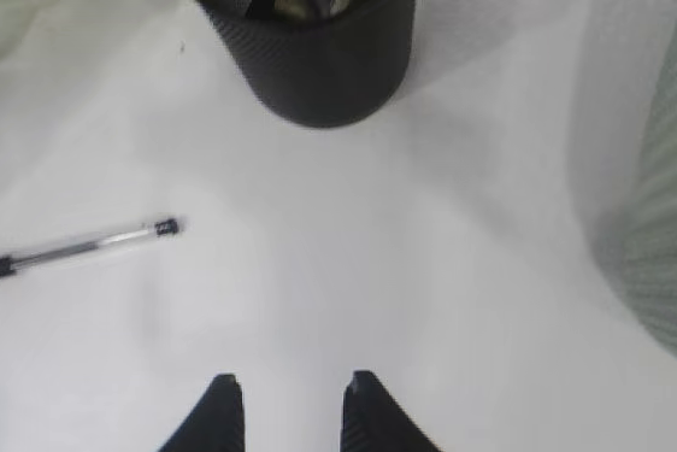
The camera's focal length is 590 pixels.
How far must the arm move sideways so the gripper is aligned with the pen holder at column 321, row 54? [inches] right by 0.5
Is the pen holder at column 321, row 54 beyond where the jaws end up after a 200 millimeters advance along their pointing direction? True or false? false
